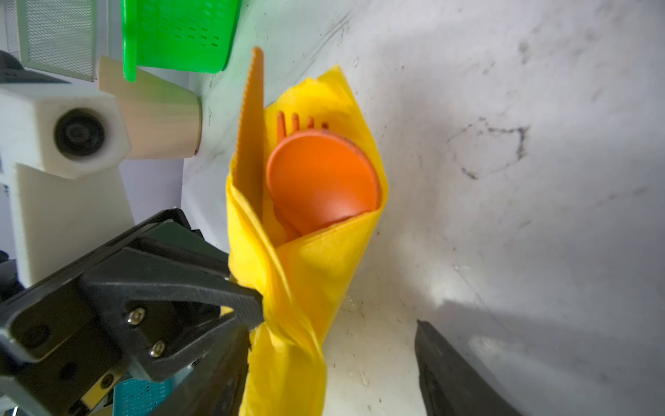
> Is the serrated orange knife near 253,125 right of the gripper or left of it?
Pretty sure it's left.
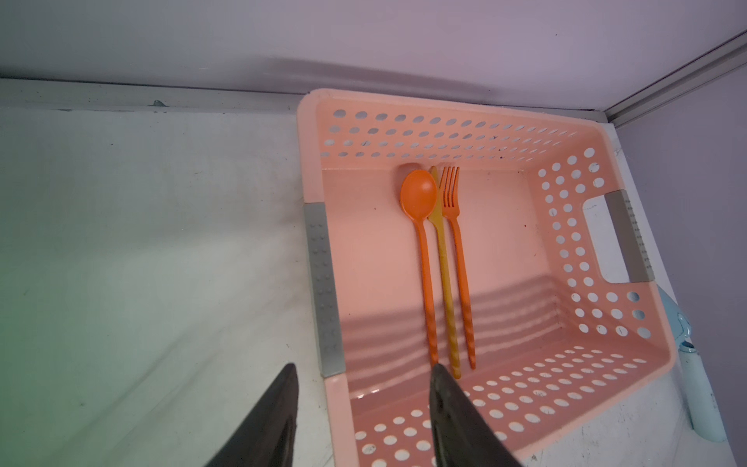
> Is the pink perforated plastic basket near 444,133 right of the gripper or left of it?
Pretty sure it's right.
